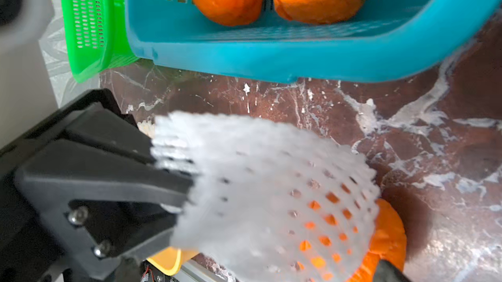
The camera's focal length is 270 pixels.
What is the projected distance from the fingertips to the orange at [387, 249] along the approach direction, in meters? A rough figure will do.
0.04 meters.
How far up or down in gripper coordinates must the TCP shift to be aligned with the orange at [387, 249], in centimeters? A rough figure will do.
You'd move 4 centimeters down.
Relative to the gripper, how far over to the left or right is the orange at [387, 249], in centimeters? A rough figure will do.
Best guess: 8 centimeters right.
